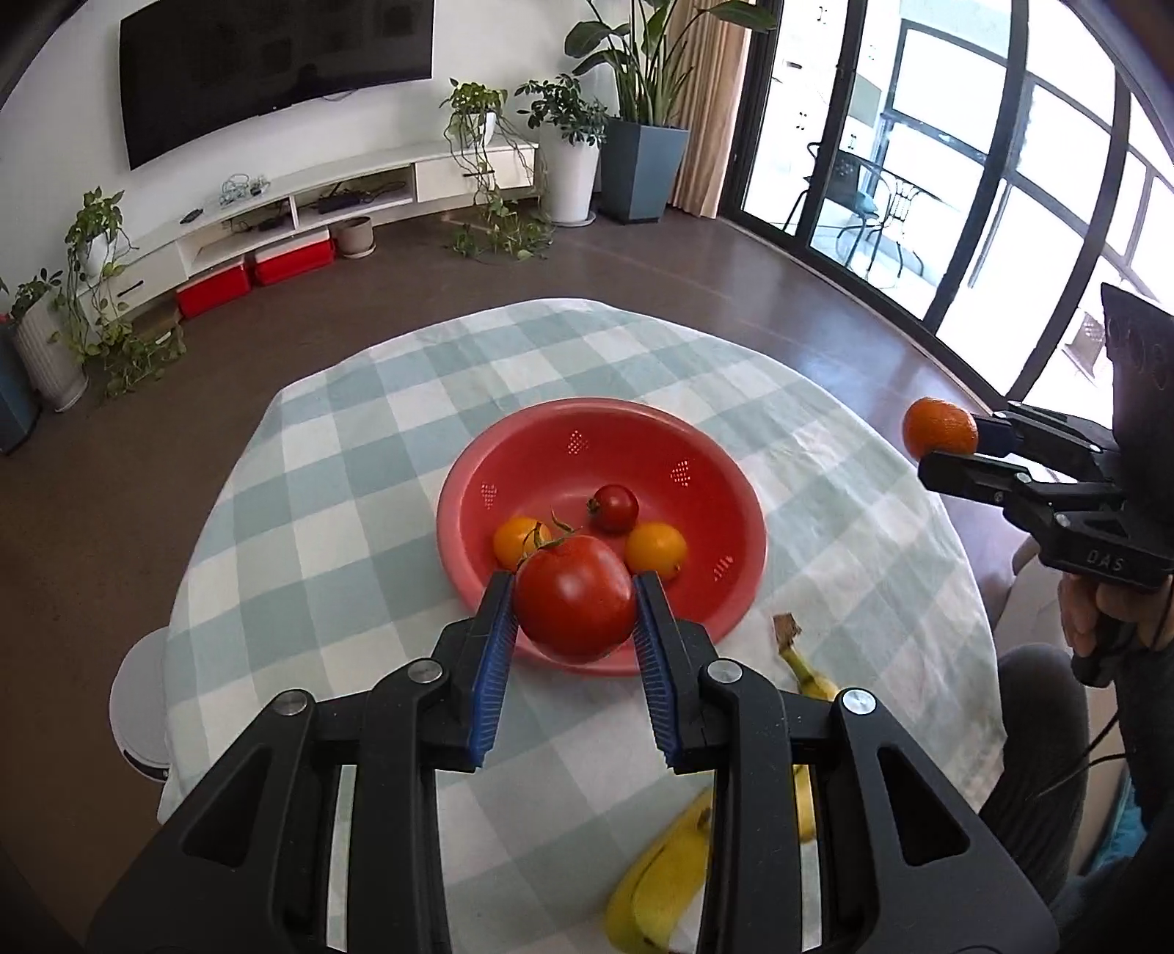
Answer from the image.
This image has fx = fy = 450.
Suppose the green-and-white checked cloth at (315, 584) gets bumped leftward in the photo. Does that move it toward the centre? no
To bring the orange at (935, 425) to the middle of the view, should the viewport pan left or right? right
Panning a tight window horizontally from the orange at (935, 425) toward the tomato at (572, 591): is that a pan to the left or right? left
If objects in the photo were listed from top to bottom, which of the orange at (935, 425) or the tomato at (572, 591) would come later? the tomato
